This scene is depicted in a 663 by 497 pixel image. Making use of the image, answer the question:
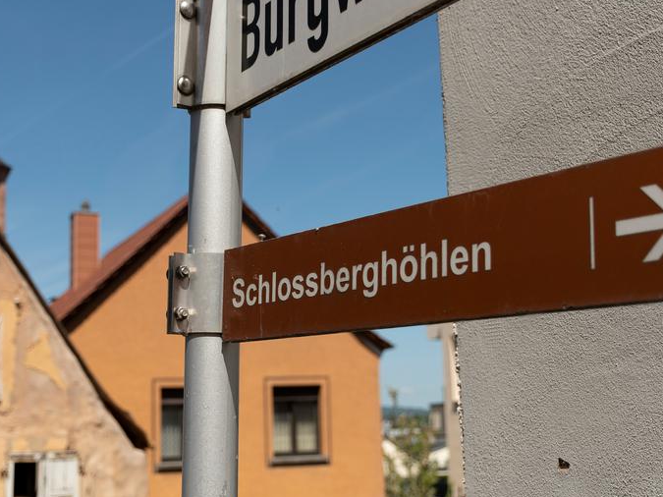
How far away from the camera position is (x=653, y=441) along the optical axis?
324cm

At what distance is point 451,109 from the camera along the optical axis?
4333 millimetres

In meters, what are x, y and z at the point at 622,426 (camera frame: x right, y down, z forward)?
(1.06, 0.65, 3.36)

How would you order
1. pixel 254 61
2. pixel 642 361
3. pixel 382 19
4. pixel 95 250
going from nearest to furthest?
1. pixel 382 19
2. pixel 254 61
3. pixel 642 361
4. pixel 95 250

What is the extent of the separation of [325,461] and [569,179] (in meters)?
21.1

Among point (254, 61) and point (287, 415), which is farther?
point (287, 415)

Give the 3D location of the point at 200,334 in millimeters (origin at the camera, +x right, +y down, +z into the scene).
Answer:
(-349, 230, 2461)

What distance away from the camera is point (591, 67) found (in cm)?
368

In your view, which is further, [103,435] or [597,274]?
[103,435]

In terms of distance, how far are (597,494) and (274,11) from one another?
2.13 meters

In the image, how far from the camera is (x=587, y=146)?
3.66 meters

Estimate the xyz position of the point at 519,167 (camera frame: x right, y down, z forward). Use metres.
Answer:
(0.80, -0.35, 3.94)

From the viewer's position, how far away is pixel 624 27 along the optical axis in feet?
11.7

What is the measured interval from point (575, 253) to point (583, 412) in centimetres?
198

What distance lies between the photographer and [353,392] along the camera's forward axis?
75.9 feet

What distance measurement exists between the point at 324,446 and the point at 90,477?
7.85 metres

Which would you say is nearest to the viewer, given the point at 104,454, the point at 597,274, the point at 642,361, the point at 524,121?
the point at 597,274

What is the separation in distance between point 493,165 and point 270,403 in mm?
18590

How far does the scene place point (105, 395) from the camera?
15.9m

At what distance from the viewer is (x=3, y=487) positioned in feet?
47.7

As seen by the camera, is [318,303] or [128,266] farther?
[128,266]

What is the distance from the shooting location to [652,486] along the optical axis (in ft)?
10.6

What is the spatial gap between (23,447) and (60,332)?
197cm
